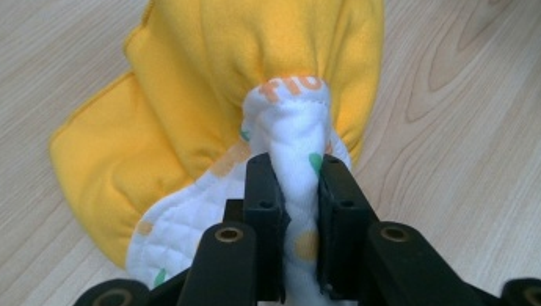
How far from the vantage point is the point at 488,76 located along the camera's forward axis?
22.9cm

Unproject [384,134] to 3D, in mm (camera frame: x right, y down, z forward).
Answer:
(69, -11, 208)

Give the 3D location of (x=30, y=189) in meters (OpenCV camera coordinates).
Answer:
(-0.130, 0.019, 0.178)

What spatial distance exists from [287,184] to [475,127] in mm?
177

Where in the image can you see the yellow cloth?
(239, 68)

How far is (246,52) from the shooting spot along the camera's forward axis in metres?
0.10

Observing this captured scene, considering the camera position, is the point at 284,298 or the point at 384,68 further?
the point at 384,68

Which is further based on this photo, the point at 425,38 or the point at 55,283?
the point at 425,38

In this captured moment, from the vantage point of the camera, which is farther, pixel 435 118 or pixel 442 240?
pixel 435 118

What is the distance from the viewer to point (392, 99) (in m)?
0.22

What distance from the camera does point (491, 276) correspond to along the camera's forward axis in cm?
18.8

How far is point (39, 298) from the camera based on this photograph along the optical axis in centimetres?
16.2

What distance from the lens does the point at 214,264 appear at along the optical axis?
0.205 ft

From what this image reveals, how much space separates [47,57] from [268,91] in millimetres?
179

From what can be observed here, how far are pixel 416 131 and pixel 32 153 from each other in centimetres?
22.4

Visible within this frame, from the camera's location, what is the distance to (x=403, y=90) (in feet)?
0.72

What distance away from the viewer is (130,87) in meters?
0.19

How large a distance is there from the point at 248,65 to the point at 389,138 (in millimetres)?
136
